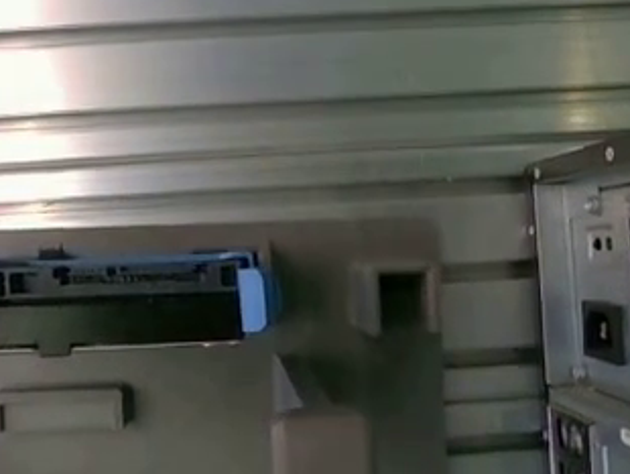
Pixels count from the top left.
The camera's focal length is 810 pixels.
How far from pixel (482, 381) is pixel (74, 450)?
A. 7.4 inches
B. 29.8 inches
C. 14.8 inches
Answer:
A
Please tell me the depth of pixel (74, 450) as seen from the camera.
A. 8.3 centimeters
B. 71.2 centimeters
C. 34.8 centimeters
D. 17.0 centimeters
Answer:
C
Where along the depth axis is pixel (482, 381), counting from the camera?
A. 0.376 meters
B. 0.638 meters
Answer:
A
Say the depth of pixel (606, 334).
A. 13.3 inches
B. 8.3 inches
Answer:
A
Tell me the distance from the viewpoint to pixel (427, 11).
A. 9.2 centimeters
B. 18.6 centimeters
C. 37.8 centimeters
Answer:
C
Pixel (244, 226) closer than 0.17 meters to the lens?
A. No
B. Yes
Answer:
A
